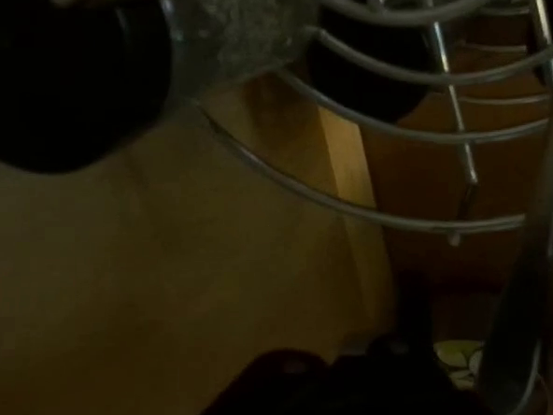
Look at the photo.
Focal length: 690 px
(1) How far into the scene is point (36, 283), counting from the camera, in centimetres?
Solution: 18.4cm
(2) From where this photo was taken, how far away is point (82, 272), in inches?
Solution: 7.7in
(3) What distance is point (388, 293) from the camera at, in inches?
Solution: 14.5in
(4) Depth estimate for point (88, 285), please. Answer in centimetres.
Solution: 19.7cm
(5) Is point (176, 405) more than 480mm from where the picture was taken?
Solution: nope
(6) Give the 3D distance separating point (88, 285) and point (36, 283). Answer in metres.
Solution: 0.016m
